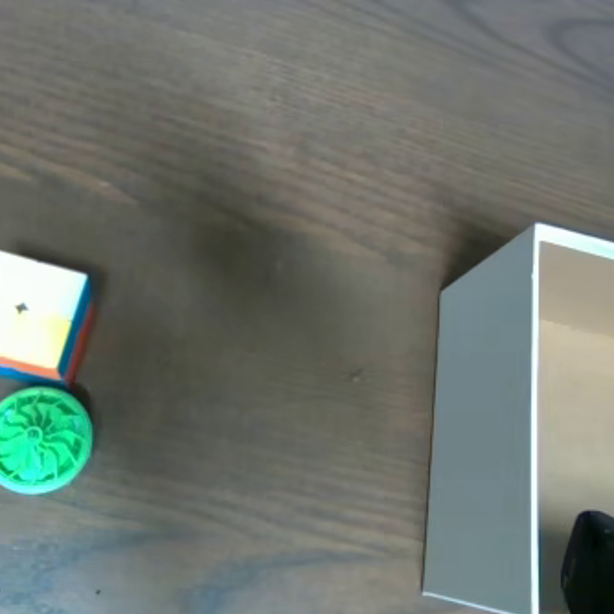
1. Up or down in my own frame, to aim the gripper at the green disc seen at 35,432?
down
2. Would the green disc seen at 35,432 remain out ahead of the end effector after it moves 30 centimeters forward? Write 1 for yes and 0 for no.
0
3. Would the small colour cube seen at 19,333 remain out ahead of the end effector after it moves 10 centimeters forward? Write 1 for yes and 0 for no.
1
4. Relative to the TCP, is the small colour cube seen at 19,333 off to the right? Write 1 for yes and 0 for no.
0
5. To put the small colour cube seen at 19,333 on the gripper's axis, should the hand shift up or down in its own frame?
down
